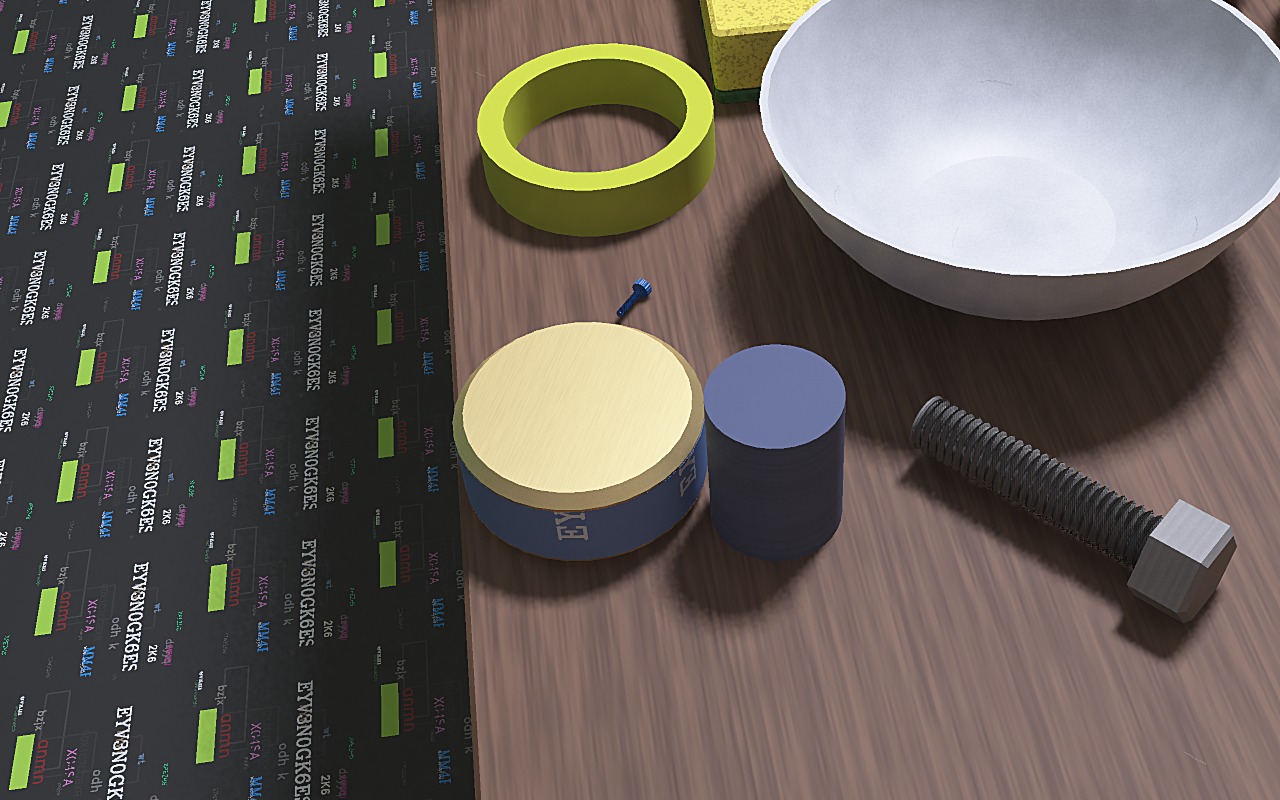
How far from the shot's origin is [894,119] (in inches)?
25.94

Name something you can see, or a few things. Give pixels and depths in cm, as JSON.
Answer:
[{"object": "bolt", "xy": [1093, 514], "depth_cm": 51.0}, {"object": "cylinder", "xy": [775, 451], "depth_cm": 49.3}]

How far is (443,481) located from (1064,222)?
96.0 cm

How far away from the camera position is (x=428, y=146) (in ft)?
6.09

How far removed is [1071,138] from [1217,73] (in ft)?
0.20

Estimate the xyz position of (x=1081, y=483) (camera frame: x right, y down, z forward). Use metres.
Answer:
(0.141, 0.027, 0.515)

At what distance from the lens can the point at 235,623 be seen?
1.42m

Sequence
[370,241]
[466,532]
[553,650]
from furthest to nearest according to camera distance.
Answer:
[370,241] > [466,532] > [553,650]

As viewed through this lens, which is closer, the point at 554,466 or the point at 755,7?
the point at 554,466

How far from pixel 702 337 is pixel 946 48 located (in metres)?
0.17

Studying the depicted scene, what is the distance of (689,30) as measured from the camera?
0.74 meters

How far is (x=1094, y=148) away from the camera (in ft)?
2.14

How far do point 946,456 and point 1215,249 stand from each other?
11.2 cm

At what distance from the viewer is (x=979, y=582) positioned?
1.713ft

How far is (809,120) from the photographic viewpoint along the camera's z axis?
24.82 inches

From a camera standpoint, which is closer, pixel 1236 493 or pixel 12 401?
pixel 1236 493

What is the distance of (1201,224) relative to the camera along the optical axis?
59.6 cm

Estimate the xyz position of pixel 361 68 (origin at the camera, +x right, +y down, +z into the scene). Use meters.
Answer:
(-0.339, -0.403, 1.968)
